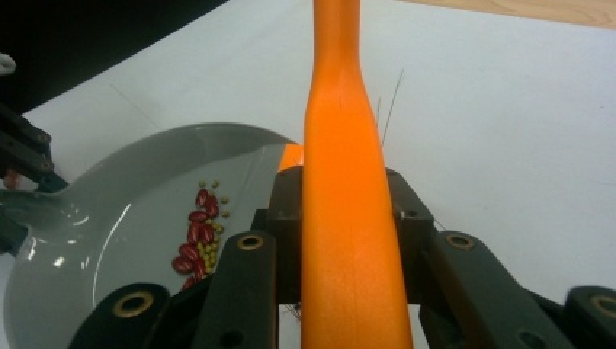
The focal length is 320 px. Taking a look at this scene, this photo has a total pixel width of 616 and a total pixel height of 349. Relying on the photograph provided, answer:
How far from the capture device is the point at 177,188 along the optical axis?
0.241 meters

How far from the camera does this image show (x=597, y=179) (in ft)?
0.568

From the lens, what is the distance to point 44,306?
18.3 centimetres

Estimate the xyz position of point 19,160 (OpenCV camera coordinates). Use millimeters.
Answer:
(-196, -9, 214)

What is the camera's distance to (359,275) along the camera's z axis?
6.9cm

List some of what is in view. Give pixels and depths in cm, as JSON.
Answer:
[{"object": "orange handle", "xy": [342, 131], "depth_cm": 9.2}, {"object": "pan", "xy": [109, 218], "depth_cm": 23.1}]

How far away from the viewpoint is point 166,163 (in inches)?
9.81

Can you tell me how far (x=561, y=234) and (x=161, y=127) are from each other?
31.0cm

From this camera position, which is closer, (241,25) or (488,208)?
(488,208)

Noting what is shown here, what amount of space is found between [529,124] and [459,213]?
89mm

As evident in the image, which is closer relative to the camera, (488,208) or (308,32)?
(488,208)

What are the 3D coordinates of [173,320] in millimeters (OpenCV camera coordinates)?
(-26, 28, 61)

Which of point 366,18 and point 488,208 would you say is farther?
point 366,18

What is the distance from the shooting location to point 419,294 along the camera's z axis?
0.253ft

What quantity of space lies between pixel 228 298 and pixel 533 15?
401mm

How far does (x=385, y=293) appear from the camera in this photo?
0.066 m

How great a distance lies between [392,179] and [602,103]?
206mm

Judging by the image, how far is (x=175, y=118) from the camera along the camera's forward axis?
11.94 inches
